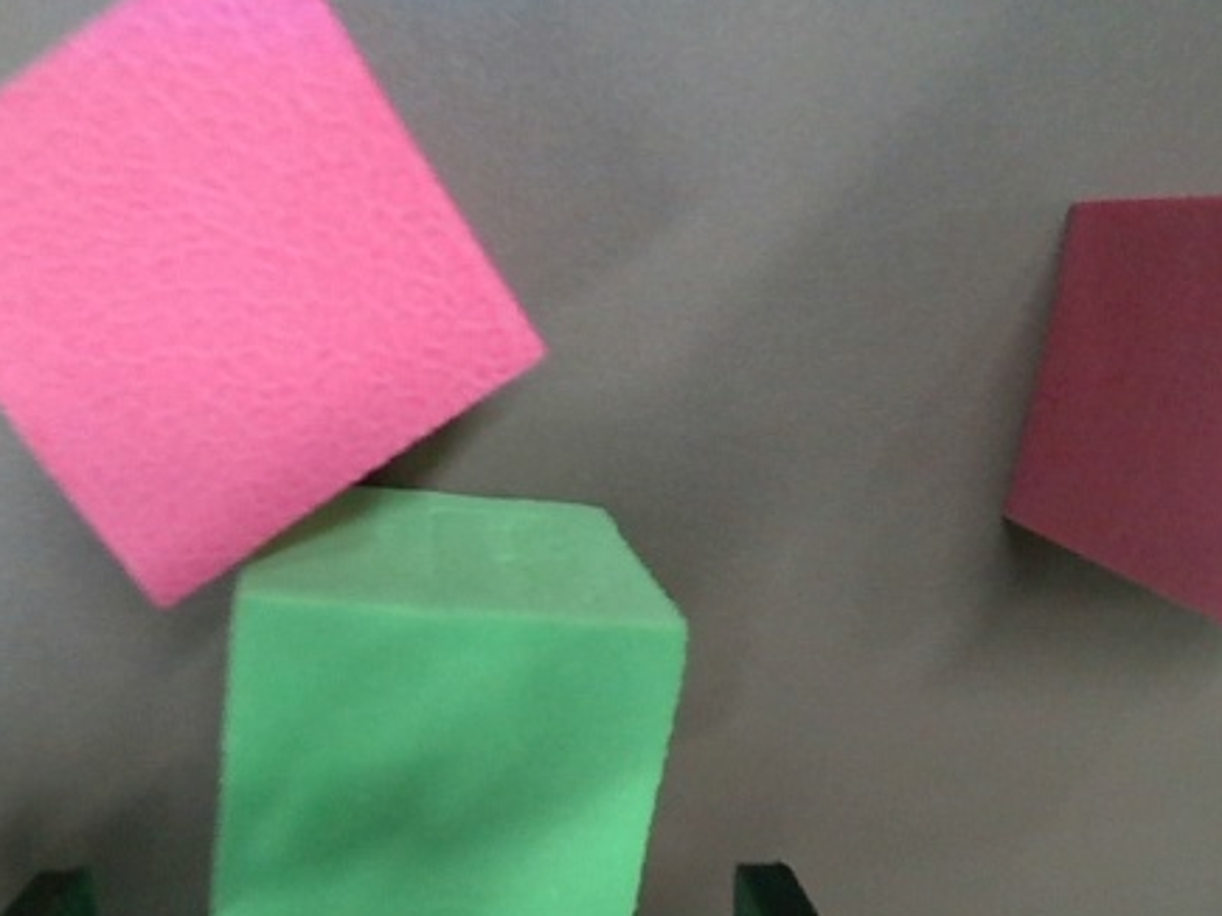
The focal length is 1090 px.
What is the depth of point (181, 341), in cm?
12.0
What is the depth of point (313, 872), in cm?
12.7
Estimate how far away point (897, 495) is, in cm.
20.2
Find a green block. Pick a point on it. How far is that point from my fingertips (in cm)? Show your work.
Where the fingertips would meet: at (418, 880), depth ≈ 16.4 cm
Green block: at (456, 675), depth ≈ 12.2 cm
Forward = object depth − fingertip depth = 12.2 − 16.4 = -4.2 cm
Right of the fingertips ≈ 0.7 cm
Down from the fingertips ≈ -3.8 cm
Total distance = √(forward² + right² + down²) = √((-4.2)² + 0.7² + (-3.8)²) = 5.7 cm
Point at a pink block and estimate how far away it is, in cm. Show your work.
Pixel: (186, 243)
Edge pixels: (52, 52), (342, 486)
Apparent span = √((342 − 52)² + (486 − 52)²) = 522 px
Real span ≈ 5.5 cm
Distance = focal length × real span / apparent span = 1090 × 5.5 / 522 = 11.5 cm
